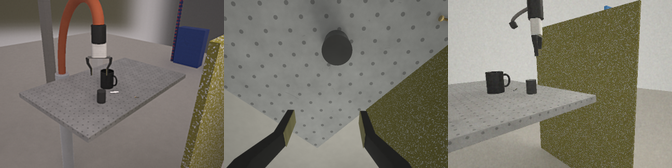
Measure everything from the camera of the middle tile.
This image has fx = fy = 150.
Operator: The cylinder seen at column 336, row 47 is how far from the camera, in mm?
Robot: 220 mm.
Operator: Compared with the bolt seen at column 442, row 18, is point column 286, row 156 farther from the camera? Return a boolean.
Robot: True
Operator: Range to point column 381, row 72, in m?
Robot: 0.304 m.
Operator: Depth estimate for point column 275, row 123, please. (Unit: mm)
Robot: 1357 mm.
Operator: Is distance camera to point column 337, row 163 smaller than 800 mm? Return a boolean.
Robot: False
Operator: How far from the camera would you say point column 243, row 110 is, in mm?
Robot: 1293 mm.
